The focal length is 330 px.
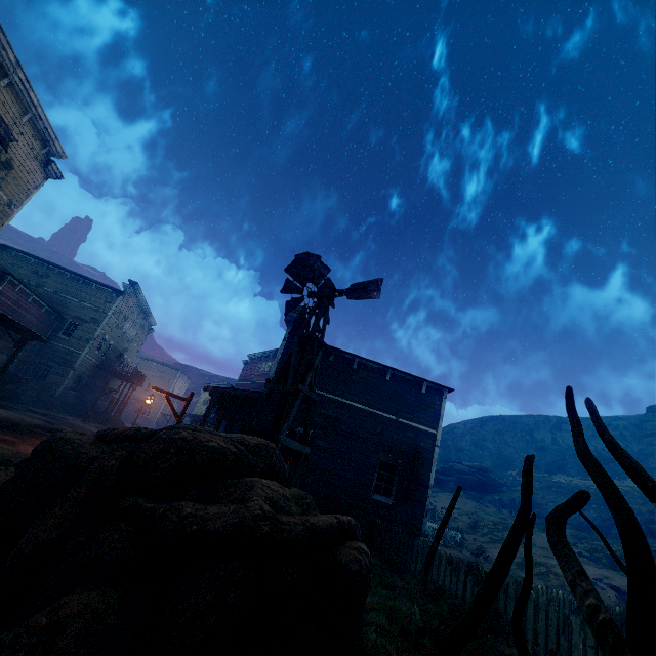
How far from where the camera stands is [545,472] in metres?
53.7

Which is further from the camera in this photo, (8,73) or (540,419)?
(540,419)

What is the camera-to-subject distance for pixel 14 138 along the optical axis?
48.8 feet

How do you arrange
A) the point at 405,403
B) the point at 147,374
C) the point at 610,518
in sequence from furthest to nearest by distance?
the point at 147,374 → the point at 610,518 → the point at 405,403

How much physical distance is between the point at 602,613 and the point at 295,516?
9.89 ft

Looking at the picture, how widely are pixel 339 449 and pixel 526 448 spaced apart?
6336 centimetres

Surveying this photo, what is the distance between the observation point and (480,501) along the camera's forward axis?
41.8 m

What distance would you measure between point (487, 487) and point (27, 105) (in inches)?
2273

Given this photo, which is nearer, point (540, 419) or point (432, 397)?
point (432, 397)

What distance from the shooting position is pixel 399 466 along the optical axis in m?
13.9

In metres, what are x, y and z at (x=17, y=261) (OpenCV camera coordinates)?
(-26.84, -5.72, 28.39)

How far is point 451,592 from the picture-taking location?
28.3 ft

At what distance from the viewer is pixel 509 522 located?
34000mm

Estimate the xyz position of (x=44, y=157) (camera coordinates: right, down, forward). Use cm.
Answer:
(-1455, -876, 1684)

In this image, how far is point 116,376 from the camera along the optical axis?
113 feet

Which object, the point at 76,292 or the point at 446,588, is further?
the point at 76,292

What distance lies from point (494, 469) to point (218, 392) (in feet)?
190

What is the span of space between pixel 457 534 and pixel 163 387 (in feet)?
175

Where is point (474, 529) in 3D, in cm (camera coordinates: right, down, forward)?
(1402, 1933, 3148)

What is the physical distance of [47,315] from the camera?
25906 mm

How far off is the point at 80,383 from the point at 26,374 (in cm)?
399

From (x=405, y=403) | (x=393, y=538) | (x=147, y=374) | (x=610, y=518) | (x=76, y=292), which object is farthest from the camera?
(x=147, y=374)

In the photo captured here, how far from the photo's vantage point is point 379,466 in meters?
13.9
